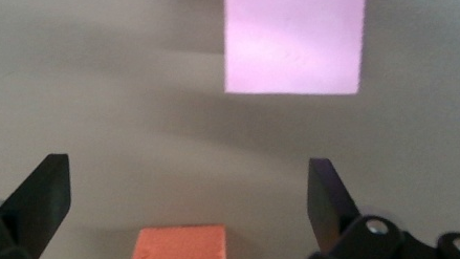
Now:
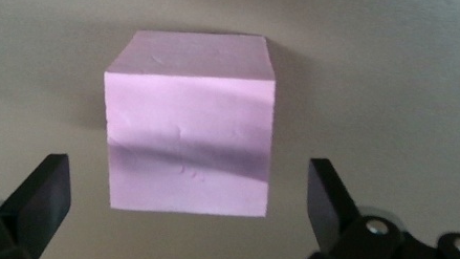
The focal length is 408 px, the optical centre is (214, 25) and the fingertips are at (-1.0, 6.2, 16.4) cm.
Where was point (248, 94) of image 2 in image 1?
out of view
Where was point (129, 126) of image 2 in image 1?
[244, 17]
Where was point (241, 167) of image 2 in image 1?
[337, 49]
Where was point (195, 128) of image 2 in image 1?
[299, 16]
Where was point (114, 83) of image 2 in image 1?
out of view
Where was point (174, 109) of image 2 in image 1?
[282, 0]
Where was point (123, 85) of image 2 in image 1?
out of view
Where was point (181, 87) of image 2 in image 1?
out of view
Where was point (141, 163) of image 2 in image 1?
[254, 50]
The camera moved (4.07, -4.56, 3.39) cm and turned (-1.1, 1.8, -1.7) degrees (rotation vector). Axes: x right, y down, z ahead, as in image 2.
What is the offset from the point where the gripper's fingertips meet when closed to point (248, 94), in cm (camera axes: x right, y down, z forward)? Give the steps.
Match in image 1: out of view, so can't triangulate
Estimated depth ≈ 15.0 cm
Right of the camera = (x - centre x) × depth / focal length = (248 - 214) × 15.0 / 408 = 1.2 cm
Down from the camera = (y - centre y) × depth / focal length = (94 - 25) × 15.0 / 408 = 2.5 cm
Offset = (right, down, depth) - fingertips = (1.2, 2.5, 15.0) - (-1.0, 6.2, 16.4) = (2.2, -3.7, -1.4) cm
Is that point where the fingertips would close? no
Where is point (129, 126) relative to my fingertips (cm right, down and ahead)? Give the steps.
Match in image 1: (244, 17)
Lens distortion: small
Corrected for the turn = (244, 17) rotated by (1.1, -1.8, 1.7) degrees = (231, 10)
Shift in y = 10 - 126 = -116 px
Pixels from centre = 10 - 25 = -15 px
Depth = (focal length × move down - pixels from centre × move ahead) / shift = (408 × (-4.56) - (-15) × 3.39) / (-116) = (-1860.48 - (-50.85)) / (-116) = -1809.63 / (-116) = 15.6 cm
Right of the camera = (x - centre x) × depth / focal length = (129 - 214) × 15.6 / 408 = -3.2 cm
Down from the camera = (y - centre y) × depth / focal length = (126 - 25) × 15.6 / 408 = 3.9 cm
Offset = (right, down, depth) - fingertips = (-3.2, 3.9, 15.6) - (-1.0, 6.2, 16.4) = (-2.2, -2.3, -0.8) cm
Is that point where the fingertips would close? no
